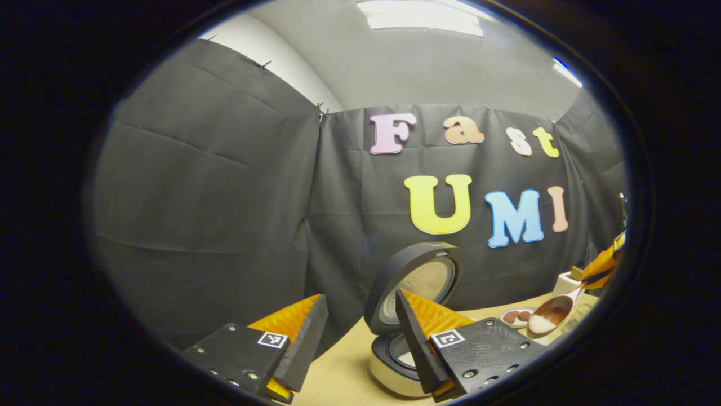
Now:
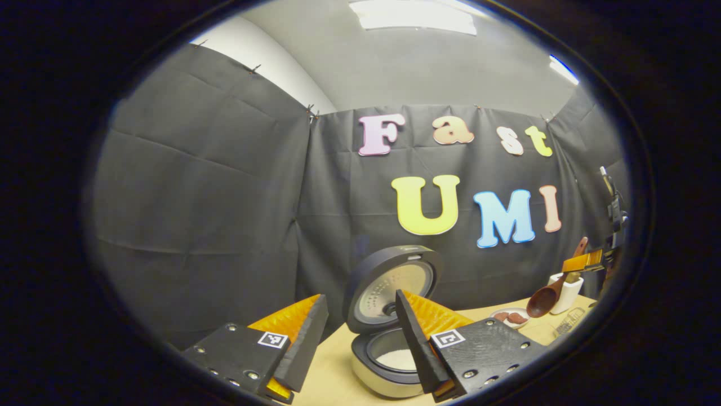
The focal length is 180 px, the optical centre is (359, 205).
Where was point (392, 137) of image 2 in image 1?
[403, 136]
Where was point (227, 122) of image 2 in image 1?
[237, 116]
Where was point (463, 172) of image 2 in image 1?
[474, 172]
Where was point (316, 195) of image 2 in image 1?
[327, 194]
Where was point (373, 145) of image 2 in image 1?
[385, 144]
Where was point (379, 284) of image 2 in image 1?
[405, 282]
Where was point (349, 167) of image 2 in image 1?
[361, 165]
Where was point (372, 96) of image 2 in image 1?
[380, 96]
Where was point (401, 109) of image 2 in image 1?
[412, 109]
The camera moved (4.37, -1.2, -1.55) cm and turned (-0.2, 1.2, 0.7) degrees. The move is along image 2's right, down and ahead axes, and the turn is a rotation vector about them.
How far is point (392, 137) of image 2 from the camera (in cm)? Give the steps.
Match in image 1: (403, 136)
Lens distortion: too large to triangulate
Depth by eye ≈ 104.5 cm
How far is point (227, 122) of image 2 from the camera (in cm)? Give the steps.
Match in image 1: (237, 116)
Lens distortion: too large to triangulate
Depth by eye ≈ 61.3 cm
